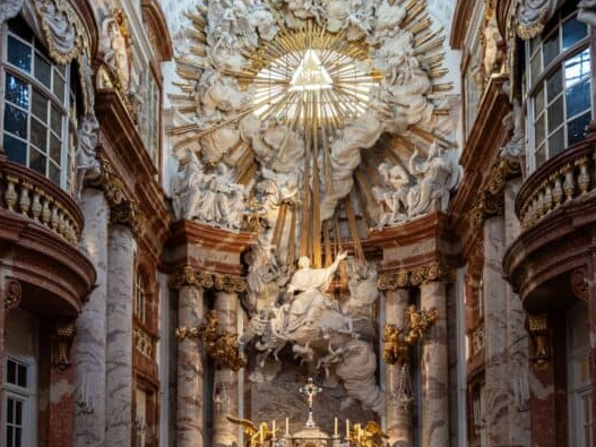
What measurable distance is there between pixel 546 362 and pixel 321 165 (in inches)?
494

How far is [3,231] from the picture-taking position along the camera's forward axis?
51.5 feet

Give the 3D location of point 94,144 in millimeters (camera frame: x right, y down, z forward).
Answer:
(-3376, -1313, 19830)

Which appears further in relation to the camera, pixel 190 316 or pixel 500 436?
pixel 190 316

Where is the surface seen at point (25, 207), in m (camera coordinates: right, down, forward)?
(-3.75, -0.22, 16.44)

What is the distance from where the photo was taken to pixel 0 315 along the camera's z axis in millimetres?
15709

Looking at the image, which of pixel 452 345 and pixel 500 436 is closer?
pixel 500 436

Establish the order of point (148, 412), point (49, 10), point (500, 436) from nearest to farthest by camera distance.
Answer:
point (49, 10)
point (500, 436)
point (148, 412)

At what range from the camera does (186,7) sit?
29.4 meters

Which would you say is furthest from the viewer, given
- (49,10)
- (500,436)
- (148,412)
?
(148,412)

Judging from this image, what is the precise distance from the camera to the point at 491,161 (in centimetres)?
2263

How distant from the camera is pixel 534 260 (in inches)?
655

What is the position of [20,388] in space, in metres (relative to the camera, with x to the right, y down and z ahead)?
(-4.21, 2.51, 18.20)

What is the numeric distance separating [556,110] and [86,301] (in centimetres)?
802

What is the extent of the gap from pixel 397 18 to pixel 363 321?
24.4 ft

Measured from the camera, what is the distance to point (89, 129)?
19688 millimetres

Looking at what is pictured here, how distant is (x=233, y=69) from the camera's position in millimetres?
29361

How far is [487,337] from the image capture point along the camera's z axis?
71.1 ft

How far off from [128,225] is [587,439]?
949 centimetres

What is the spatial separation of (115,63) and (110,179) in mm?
2536

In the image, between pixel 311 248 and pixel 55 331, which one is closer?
pixel 55 331

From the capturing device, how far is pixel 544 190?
16.5 meters

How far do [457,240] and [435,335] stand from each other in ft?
7.35
